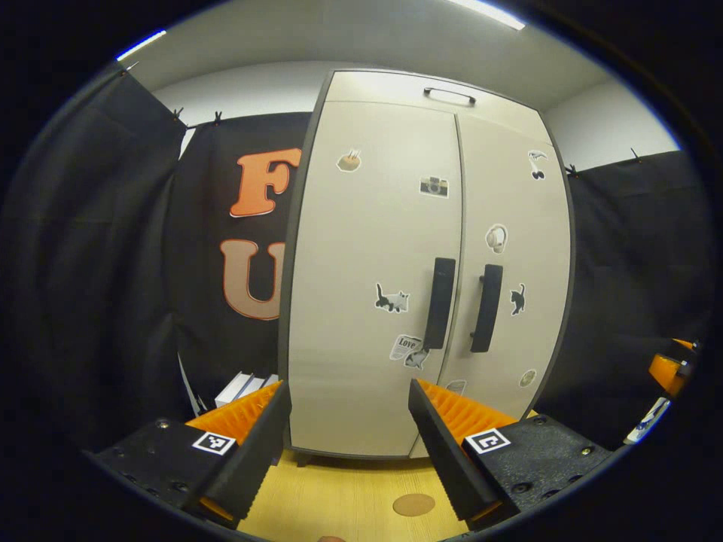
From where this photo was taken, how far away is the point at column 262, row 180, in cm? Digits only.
80.0
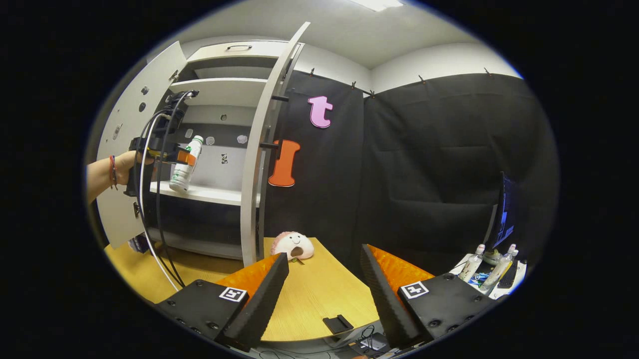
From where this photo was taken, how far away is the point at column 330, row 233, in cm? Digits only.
107.5
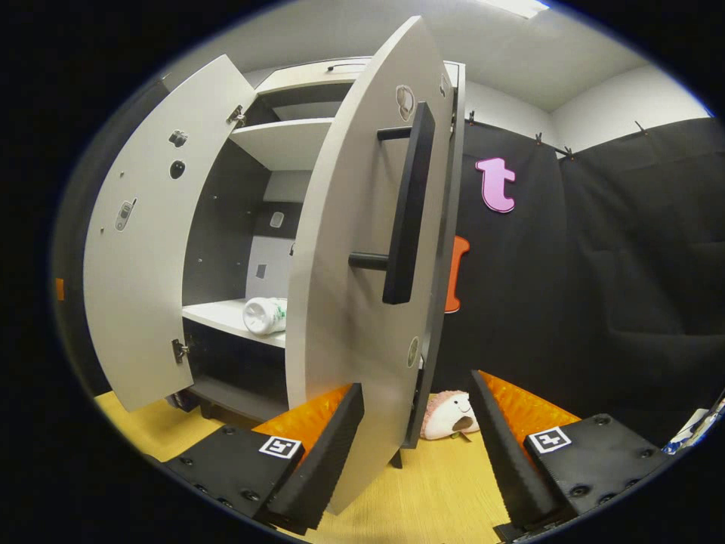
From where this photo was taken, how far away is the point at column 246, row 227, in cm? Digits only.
63.5
